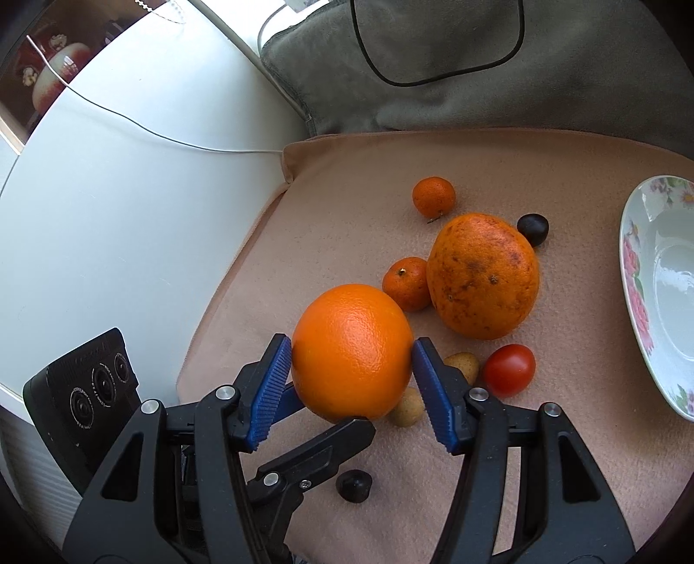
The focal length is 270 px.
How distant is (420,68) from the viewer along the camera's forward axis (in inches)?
7.87

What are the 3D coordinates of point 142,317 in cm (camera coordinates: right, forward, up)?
(-27.9, 27.8, -5.9)

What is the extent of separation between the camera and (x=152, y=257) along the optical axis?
0.913 ft

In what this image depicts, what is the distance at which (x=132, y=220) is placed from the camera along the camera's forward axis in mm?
247

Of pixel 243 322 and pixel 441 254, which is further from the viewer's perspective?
pixel 243 322

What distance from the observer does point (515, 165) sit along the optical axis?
20.0cm

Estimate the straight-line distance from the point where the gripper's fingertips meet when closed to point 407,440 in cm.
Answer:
8.3

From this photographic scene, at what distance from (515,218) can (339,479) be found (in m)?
0.234

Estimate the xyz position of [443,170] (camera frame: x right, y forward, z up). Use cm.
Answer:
(9.6, 24.6, 10.5)

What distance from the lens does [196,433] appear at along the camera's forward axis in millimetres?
54

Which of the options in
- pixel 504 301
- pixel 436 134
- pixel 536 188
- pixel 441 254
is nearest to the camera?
pixel 504 301

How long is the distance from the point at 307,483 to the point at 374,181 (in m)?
0.290

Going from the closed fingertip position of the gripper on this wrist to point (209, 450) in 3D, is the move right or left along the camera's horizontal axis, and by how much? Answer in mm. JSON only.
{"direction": "left", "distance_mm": 36}

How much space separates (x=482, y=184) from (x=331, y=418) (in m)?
0.222

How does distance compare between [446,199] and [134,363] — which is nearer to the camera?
[446,199]

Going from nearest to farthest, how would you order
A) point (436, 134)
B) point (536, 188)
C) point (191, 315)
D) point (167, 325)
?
point (536, 188) → point (436, 134) → point (167, 325) → point (191, 315)

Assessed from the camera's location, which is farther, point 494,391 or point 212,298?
point 212,298

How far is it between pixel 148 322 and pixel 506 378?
1.305 feet

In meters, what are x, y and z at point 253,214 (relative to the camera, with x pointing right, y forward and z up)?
(-0.144, 0.381, 0.089)

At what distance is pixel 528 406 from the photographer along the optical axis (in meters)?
0.119

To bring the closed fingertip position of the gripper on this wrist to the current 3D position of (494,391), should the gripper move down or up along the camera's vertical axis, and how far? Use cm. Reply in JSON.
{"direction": "down", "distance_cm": 3.0}

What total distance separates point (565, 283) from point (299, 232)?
28.5 cm

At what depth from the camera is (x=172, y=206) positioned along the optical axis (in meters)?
0.285

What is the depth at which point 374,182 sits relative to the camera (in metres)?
0.294

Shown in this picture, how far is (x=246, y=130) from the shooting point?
33.1 cm

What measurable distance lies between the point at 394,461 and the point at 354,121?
391 mm

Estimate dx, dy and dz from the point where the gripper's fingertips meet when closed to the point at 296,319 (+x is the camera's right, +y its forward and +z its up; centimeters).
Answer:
(-5.1, 12.5, -0.8)
